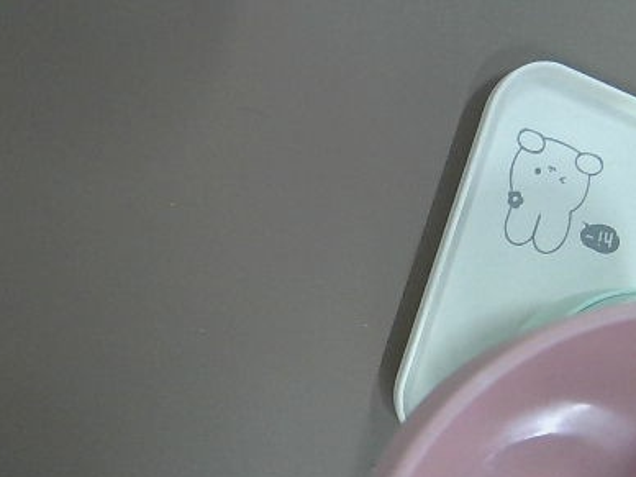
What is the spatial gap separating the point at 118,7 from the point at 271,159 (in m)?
0.103

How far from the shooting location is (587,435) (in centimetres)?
21.4

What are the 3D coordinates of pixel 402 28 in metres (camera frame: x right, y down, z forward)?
(0.044, -0.110, 0.399)

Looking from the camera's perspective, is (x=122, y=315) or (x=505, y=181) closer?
(x=122, y=315)

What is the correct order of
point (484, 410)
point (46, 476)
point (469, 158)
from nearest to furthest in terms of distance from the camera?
point (484, 410)
point (46, 476)
point (469, 158)

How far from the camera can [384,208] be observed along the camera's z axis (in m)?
0.409

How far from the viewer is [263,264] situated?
391 mm

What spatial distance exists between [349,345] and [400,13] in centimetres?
17.7

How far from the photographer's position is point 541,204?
43.8 centimetres

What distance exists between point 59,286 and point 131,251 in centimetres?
3.7

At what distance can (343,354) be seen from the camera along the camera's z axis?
411mm

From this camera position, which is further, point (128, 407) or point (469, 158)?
point (469, 158)

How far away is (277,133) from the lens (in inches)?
15.14

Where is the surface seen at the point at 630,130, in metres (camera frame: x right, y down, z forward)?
(0.182, -0.063, 0.451)

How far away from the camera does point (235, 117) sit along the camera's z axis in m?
0.376

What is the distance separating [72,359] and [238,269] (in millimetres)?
92

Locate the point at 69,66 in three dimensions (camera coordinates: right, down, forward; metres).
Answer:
(-0.115, -0.080, 0.348)

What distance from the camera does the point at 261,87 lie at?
379mm

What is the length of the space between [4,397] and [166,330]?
82 millimetres

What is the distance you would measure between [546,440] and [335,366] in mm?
204

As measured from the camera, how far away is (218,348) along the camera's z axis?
1.274 ft

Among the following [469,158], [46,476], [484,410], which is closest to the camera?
[484,410]

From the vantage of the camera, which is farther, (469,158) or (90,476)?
(469,158)
